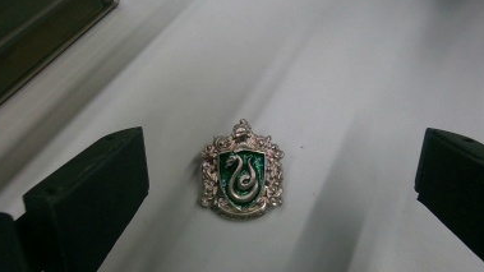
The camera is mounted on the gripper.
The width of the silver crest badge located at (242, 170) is 3.3 centimeters.
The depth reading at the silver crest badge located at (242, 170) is 11.2 centimeters.
